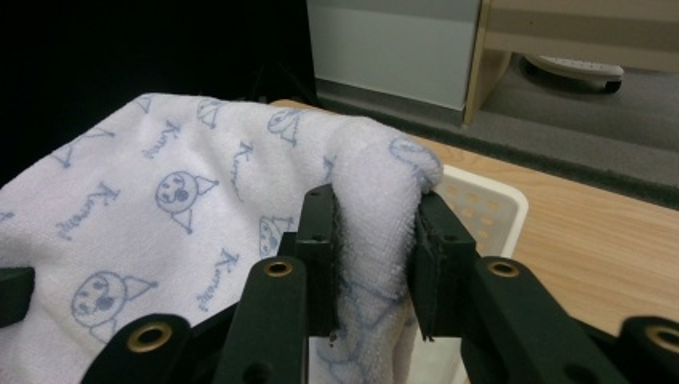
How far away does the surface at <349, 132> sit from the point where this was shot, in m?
approximately 0.108 m
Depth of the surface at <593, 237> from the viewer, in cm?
approximately 30.1 cm
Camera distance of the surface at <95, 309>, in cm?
approximately 13.1 cm
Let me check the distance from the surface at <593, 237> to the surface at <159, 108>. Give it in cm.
approximately 34.7 cm
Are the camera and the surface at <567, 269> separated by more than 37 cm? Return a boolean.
false
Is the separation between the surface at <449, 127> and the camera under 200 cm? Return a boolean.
true
